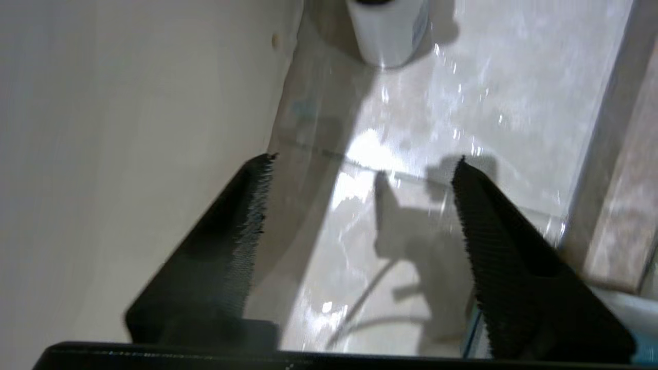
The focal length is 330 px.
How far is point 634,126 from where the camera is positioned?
258mm

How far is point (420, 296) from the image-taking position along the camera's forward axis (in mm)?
344

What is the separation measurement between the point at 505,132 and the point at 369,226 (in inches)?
6.56

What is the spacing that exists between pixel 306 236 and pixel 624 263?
0.953 feet

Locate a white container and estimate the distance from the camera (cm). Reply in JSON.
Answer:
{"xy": [388, 31], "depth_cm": 27.6}

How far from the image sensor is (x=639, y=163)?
0.26m

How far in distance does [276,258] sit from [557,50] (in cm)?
35.5

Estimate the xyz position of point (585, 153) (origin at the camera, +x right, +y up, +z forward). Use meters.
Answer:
(0.244, 0.028, 0.307)

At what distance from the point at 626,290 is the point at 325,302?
270 mm

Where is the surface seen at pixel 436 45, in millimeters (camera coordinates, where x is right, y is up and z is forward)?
(110, 142, 335)

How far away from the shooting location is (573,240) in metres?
0.30

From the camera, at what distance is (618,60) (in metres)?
0.29

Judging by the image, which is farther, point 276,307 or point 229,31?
point 276,307

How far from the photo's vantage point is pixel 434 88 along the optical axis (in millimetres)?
337

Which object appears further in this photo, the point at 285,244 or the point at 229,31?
the point at 285,244

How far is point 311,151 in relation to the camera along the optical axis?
370mm

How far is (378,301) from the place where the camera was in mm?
351

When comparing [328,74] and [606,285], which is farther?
[328,74]
